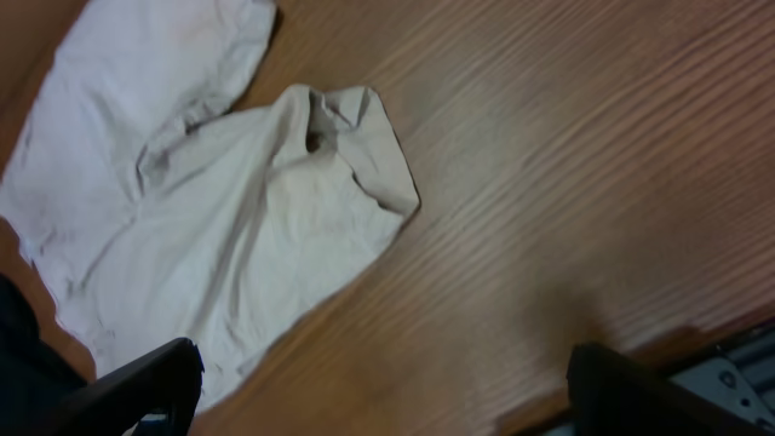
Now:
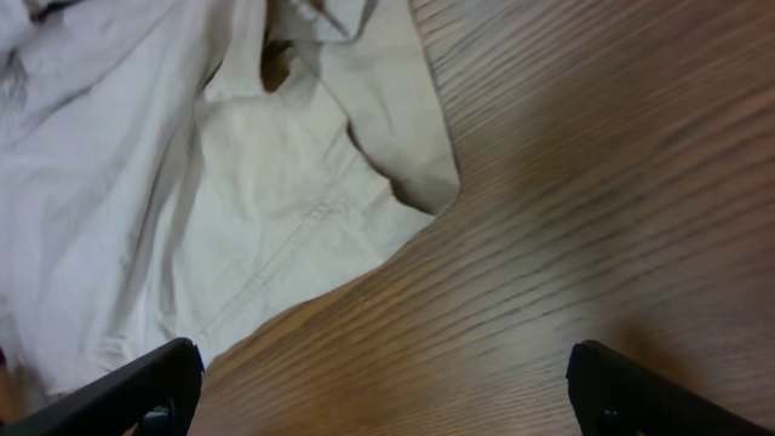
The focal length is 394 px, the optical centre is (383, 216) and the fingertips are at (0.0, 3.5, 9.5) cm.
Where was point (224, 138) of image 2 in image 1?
[280, 191]
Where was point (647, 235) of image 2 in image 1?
[530, 219]
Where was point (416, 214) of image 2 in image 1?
[393, 217]
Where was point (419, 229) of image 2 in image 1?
[396, 228]
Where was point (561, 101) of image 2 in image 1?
[467, 148]
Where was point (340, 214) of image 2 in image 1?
[349, 228]
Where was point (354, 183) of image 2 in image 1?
[356, 206]
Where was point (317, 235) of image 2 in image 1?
[336, 244]
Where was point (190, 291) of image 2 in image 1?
[250, 299]
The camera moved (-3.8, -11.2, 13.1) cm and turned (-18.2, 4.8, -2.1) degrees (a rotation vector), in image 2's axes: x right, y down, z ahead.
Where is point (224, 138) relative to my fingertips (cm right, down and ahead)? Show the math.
Match in image 1: (280, 191)
Lens distortion: small
Corrected for the turn = (280, 191) rotated by (18.2, -4.8, 2.1) degrees = (238, 51)
Disparity in y = 51 - 138 = -87 px
Pixels from centre = 51 - 216 = -165 px
Depth = (focal length * move down - pixels from centre * move ahead) / disparity = (394 * (-11.2) - (-165) * 13.1) / (-87) = (-4412.8 - (-2161.5)) / (-87) = -2251.3 / (-87) = 25.9 cm
Right of the camera = (x - centre x) * depth / focal length = (224 - 383) * 25.9 / 394 = -10.5 cm
Down from the camera = (y - centre y) * depth / focal length = (138 - 216) * 25.9 / 394 = -5.1 cm
From the fingertips = (right, down, depth) - fingertips = (-10.5, -5.1, 25.9) - (0.0, 3.5, 9.5) = (-10.5, -8.6, 16.4) cm
Between the fingers? no
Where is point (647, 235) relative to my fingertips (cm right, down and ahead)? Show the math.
Match in image 1: (530, 219)
Lens distortion: small
Corrected for the turn = (530, 219) rotated by (18.2, -4.8, 2.1) degrees = (501, 97)
Disparity in x = 501 - 647 = -146 px
Pixels from centre = 501 - 383 = 118 px
Depth = (focal length * move right - pixels from centre * move ahead) / disparity = (394 * (-3.8) - 118 * 13.1) / (-146) = (-1497.2 - 1545.8) / (-146) = -3043 / (-146) = 20.8 cm
Right of the camera = (x - centre x) * depth / focal length = (647 - 383) * 20.8 / 394 = 13.9 cm
Down from the camera = (y - centre y) * depth / focal length = (235 - 216) * 20.8 / 394 = 1.0 cm
From the fingertips = (right, down, depth) - fingertips = (13.9, 1.0, 20.8) - (0.0, 3.5, 9.5) = (13.9, -2.5, 11.3) cm
Between the fingers? no
